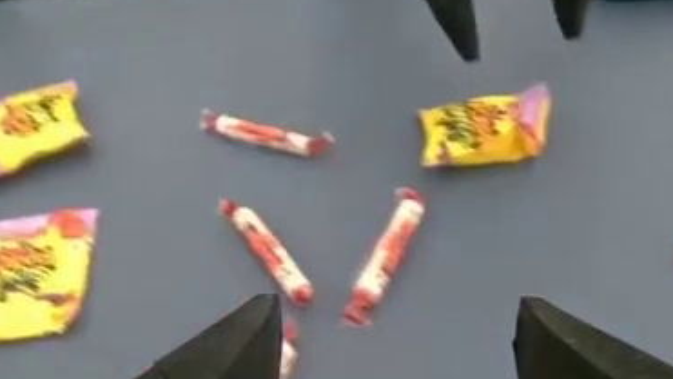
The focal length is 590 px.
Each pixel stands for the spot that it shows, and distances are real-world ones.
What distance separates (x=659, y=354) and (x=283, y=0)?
15.16 inches

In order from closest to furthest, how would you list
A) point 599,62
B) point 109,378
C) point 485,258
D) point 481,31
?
1. point 109,378
2. point 485,258
3. point 599,62
4. point 481,31

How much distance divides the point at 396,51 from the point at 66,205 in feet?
0.80

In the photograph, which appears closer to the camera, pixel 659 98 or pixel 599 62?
pixel 659 98

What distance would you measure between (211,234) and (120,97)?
0.519ft

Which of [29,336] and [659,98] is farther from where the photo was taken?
[659,98]

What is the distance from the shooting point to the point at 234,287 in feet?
0.94

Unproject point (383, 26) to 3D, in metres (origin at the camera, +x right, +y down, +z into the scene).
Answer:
(0.036, -0.124, 0.454)

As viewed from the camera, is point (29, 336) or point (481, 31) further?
point (481, 31)

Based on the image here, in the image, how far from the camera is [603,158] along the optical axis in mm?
333

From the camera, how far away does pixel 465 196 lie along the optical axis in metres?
0.32

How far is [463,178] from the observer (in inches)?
12.97

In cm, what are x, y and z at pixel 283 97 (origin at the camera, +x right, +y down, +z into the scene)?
(-3.5, -6.1, 39.8)

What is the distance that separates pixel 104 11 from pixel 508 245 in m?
0.40

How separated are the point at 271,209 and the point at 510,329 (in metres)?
0.14

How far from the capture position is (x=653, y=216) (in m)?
0.30

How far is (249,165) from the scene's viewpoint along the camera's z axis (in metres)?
0.35

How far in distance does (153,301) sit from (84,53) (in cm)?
26.0

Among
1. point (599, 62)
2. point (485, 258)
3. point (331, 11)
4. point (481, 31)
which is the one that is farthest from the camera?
point (331, 11)

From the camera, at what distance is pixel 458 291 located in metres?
0.28

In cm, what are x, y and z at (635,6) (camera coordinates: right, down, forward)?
(23.0, -14.1, 45.1)

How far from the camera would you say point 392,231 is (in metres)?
0.29

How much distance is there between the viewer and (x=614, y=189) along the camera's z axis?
315 millimetres
